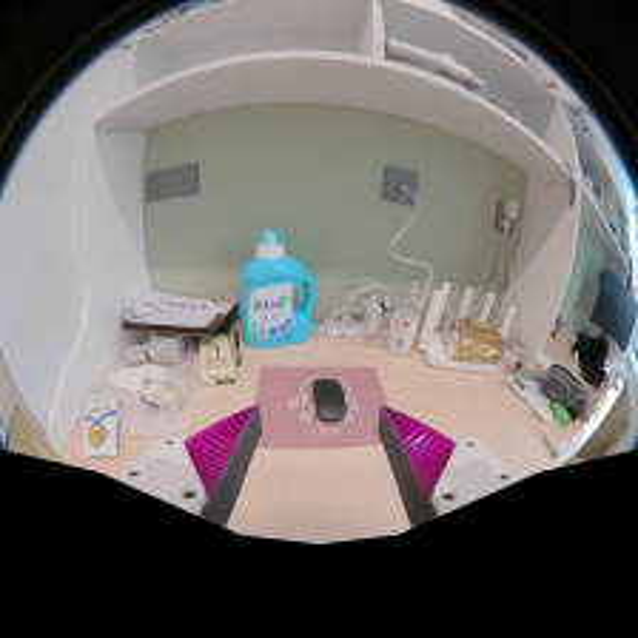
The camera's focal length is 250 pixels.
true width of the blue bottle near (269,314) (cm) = 17
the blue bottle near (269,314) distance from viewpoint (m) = 0.56
